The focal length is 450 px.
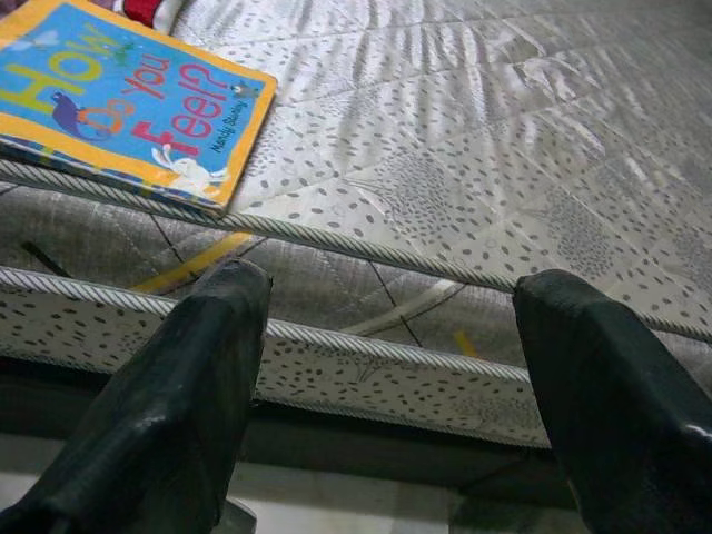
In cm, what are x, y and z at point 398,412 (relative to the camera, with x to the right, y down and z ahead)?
(4.2, 14.1, 42.8)

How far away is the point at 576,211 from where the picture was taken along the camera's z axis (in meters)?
0.422

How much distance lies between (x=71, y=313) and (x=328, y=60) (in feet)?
1.095

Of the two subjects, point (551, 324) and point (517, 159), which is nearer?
point (551, 324)

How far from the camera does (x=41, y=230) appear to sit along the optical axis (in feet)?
0.919

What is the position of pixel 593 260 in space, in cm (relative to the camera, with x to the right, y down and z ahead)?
(20.4, -0.1, 38.4)

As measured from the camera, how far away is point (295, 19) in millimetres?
505

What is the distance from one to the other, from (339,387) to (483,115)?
0.321m

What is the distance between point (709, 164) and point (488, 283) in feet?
1.531

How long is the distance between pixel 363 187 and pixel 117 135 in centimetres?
17.4

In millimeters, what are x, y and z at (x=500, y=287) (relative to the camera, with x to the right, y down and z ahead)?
(107, 18, 333)

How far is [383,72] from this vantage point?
0.483 metres

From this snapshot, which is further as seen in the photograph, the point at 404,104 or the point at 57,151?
the point at 404,104

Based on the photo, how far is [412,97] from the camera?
46.7cm

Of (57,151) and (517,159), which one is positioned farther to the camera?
(517,159)

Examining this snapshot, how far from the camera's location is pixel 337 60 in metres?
0.473

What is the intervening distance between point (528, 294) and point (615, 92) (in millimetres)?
692

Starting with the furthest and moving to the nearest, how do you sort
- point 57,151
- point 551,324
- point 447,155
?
point 447,155, point 57,151, point 551,324

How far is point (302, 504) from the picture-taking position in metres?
0.591

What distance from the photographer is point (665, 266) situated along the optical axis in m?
0.412

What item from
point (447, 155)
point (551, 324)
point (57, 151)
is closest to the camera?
point (551, 324)

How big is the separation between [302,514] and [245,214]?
45.3 cm

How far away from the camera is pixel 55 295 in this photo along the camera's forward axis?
31.0 centimetres
